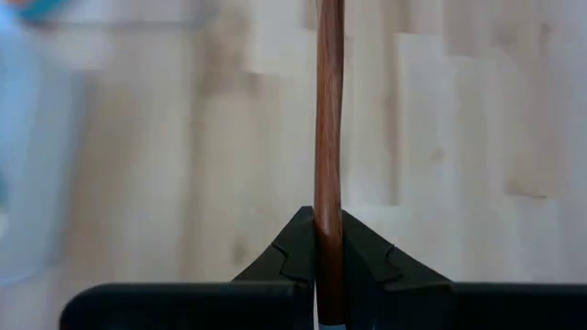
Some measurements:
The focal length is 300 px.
Input: Tell me the distance from the camera to the dark reddish shaft near (x=328, y=138). Measure in millimeters.
Output: 92
Input: At what distance from the camera does the surface at (x=94, y=92) appear? Measure in millimeters.
Output: 261
Input: Say which is more distant from the camera: the surface at (x=326, y=264) or the surface at (x=254, y=171).
Output: surface at (x=254, y=171)
Input: What depth does the camera see the surface at (x=233, y=250) at? Measure in millimeters.
Output: 238
Input: What's the range from the camera to the surface at (x=370, y=34)? Measure in millimeters.
Output: 267
Input: For this photo, is the surface at (x=199, y=273) or the surface at (x=265, y=275) closer to the camera?
Output: surface at (x=265, y=275)
Input: Measure how far the dark reddish shaft near (x=328, y=138) and the surface at (x=199, y=273) are from each other. Measure in millimeters.
Output: 190
